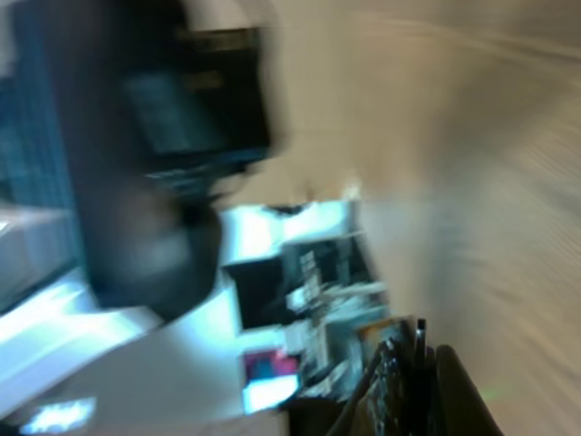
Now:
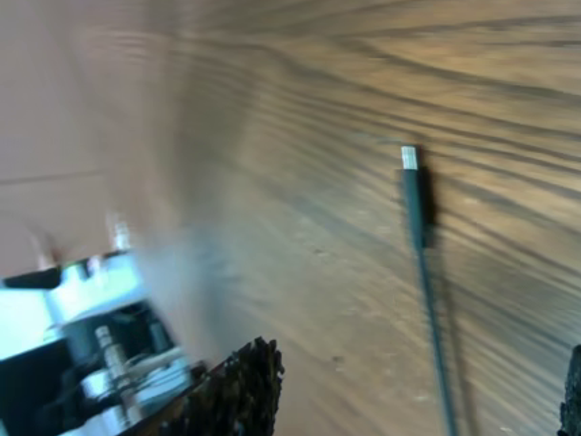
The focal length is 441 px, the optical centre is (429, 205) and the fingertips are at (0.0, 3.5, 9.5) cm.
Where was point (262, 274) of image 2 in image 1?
[514, 268]
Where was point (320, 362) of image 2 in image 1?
[567, 371]
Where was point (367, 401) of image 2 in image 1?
out of view
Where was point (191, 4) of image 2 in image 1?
[503, 8]
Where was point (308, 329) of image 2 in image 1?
[561, 338]
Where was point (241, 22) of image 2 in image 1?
[575, 34]
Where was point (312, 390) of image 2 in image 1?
[546, 391]
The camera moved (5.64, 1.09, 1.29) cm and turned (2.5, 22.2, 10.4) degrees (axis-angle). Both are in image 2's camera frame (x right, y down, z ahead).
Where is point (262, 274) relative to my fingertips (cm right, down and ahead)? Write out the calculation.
Same point in image 1: (514, 268)
Lens distortion: small
Corrected for the turn = (514, 268) rotated by (-2.5, -22.2, -10.4) degrees = (354, 287)
Shift in x = 354 − 262 = 92 px
Pixels from centre = 354 − 429 = -75 px
Depth = (focal length × move right − pixels from centre × move ahead) / shift = (441 × 5.64 − (-75) × 1.29) / 92 = (2487.24 − (-96.75)) / 92 = 2583.99 / 92 = 28.1 cm
Right of the camera = (x − centre x) × depth / focal length = (262 − 429) × 28.1 / 441 = -10.6 cm
Down from the camera = (y − centre y) × depth / focal length = (274 − 205) × 28.1 / 441 = 4.4 cm
From the fingertips = (right, down, depth) − fingertips = (-10.6, 4.4, 28.1) − (0.0, 3.5, 9.5) = (-10.6, 0.9, 18.6) cm
Between the fingers? no
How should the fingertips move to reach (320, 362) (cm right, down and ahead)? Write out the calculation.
Same point in image 1: (567, 371)
Lens distortion: small
Corrected for the turn = (567, 371) rotated by (-2.5, -22.2, -10.4) degrees = (422, 372)
Shift in x = 422 − 320 = 102 px
Pixels from centre = 422 − 429 = -7 px
Depth = (focal length × move right − pixels from centre × move ahead) / shift = (441 × 5.64 − (-7) × 1.29) / 102 = (2487.24 − (-9.03)) / 102 = 2496.27 / 102 = 24.5 cm
Right of the camera = (x − centre x) × depth / focal length = (320 − 429) × 24.5 / 441 = -6.1 cm
Down from the camera = (y − centre y) × depth / focal length = (362 − 205) × 24.5 / 441 = 8.7 cm
From the fingertips = (right, down, depth) − fingertips = (-6.1, 8.7, 24.5) − (0.0, 3.5, 9.5) = (-6.1, 5.2, 15.0) cm
Between the fingers? no
